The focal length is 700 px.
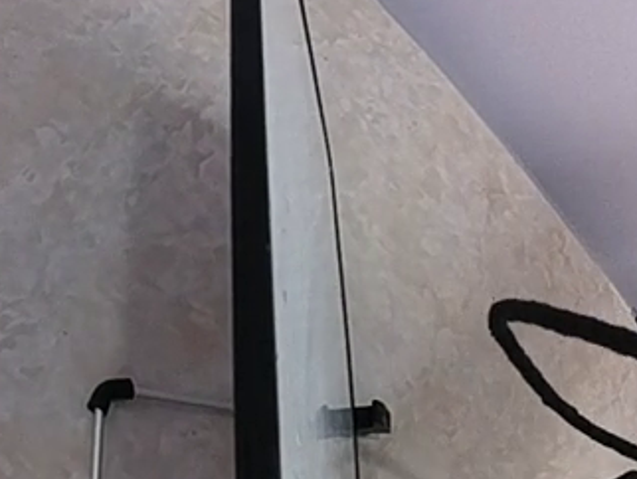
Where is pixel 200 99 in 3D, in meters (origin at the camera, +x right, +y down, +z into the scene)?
(-0.080, -0.096, 0.470)

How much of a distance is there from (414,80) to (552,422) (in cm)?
32.4

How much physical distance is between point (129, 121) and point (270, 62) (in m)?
0.324

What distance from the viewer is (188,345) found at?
1.236 ft

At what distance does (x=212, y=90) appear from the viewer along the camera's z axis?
1.578 ft

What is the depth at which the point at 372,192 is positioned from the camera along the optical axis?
520 mm

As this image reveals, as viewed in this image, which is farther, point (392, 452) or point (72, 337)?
point (392, 452)

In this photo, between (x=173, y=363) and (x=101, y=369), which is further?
(x=173, y=363)

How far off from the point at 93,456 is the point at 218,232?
0.528 ft

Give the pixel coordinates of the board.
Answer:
[295, 248]

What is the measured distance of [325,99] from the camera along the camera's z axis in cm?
54.6

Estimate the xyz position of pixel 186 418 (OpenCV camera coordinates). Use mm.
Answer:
(-68, 94, 354)

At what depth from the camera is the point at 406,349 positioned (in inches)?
18.23

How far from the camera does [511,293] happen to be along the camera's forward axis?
556 mm

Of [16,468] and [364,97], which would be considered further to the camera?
[364,97]

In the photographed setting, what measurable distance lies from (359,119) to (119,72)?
199 millimetres

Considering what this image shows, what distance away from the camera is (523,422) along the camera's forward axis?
492 millimetres

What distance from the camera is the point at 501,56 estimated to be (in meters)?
0.697
